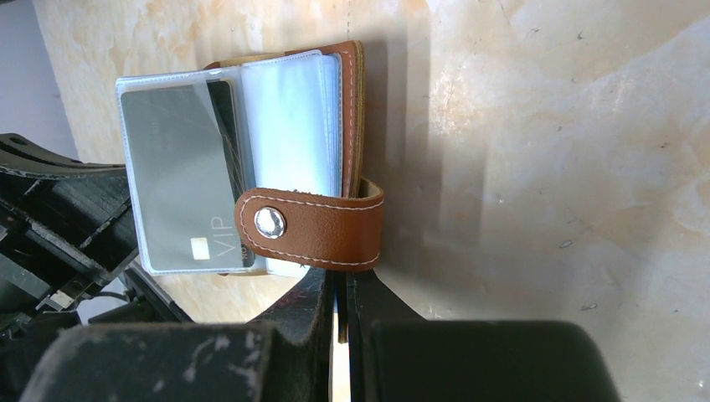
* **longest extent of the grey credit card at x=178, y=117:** 8.0 cm
